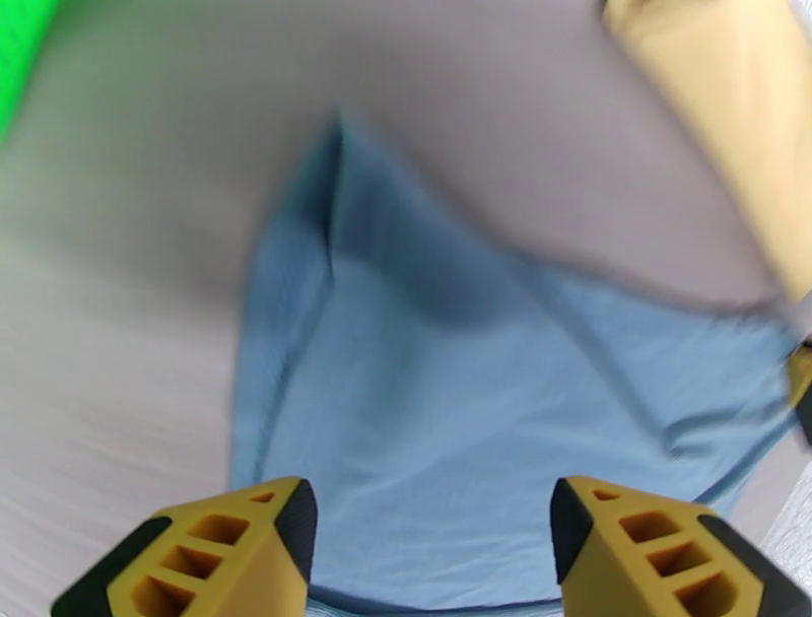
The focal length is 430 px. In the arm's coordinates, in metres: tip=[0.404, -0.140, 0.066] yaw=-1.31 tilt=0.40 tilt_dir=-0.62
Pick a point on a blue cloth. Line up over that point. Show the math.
Blue cloth: pixel (429, 371)
Going straight down, the gripper lands at: (371, 407)
Offset right in the image ≈ 0.021 m
Offset up in the image ≈ 0.011 m
Image right, in the arm's axes = (cos(yaw), sin(yaw)) = (cos(-1.31), sin(-1.31)) = (0.258, -0.966)
Image up, in the arm's axes = (-sin(yaw), cos(yaw)) = (0.966, 0.258)
Move = offset right × image right + offset up × image up = 0.021 × (0.258, -0.966) + 0.011 × (0.966, 0.258) = (0.016, -0.017) m
Goal = tip + move = (0.404, -0.140) + (0.016, -0.017) = (0.420, -0.157) m
Distance to move = √(0.016² + (-0.017)²) = 0.023 m
Lined up already (within 0.02 m)? 0.023 ≥ 0.02, so no
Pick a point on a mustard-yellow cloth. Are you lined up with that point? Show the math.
Mustard-yellow cloth: pixel (729, 61)
Going straight down, the gripper lands at: (371, 407)
Offset right in the image ≈ 0.142 m
Offset up in the image ≈ 0.141 m
Image right, in the arm's axes = (cos(yaw), sin(yaw)) = (cos(-1.31), sin(-1.31)) = (0.258, -0.966)
Image up, in the arm's axes = (-sin(yaw), cos(yaw)) = (0.966, 0.258)
Move = offset right × image right + offset up × image up = 0.142 × (0.258, -0.966) + 0.141 × (0.966, 0.258) = (0.173, -0.101) m
Goal = tip + move = (0.404, -0.140) + (0.173, -0.101) = (0.577, -0.241) m
Distance to move = √(0.173² + (-0.101)²) = 0.200 m
Lined up (within 0.02 m)? 0.200 ≥ 0.02, so no
